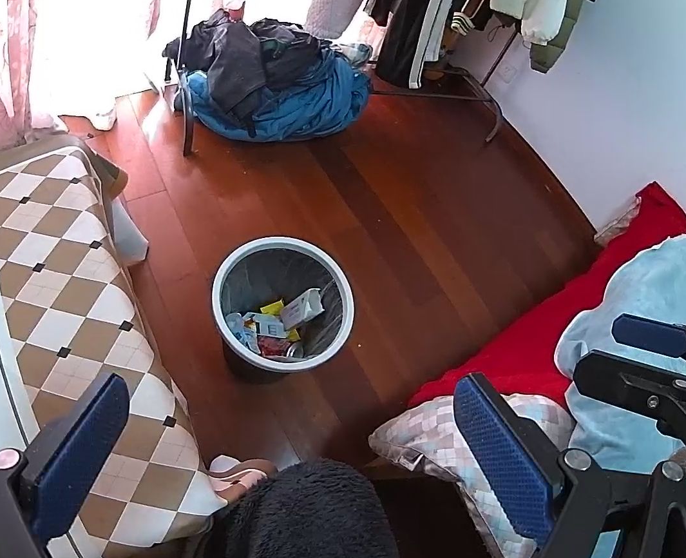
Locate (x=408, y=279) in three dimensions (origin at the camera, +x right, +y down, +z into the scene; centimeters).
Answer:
(18.9, 0.3, 113.5)

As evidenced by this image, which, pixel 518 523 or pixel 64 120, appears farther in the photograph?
pixel 64 120

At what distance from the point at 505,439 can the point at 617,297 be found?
2.160ft

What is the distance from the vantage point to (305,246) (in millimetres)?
729

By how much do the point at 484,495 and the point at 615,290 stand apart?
441 mm

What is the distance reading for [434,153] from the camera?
1489 mm

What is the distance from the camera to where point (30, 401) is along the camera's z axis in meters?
0.31

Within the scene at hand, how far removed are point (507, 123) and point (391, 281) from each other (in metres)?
1.24

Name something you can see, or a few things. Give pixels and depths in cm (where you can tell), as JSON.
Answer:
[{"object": "trash bin", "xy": [283, 248], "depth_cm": 72.7}, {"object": "dark fleece-clad leg", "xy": [319, 551], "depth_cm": 29.8}, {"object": "wood floor", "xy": [415, 209], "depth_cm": 128.6}, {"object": "pale blue quilt", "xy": [674, 311]}, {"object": "red blanket", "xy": [574, 311]}, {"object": "checked pillow", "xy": [420, 435], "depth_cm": 57.0}]

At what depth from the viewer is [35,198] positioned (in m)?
0.41

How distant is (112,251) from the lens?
0.45m

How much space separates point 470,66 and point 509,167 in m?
0.55

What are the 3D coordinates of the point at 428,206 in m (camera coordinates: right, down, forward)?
(0.294, -0.242, 1.316)

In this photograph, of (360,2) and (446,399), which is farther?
(360,2)

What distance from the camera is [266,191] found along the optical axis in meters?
1.11

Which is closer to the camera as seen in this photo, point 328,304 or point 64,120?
point 328,304

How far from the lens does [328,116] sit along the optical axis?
1133 millimetres

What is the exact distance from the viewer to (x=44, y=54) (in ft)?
2.23
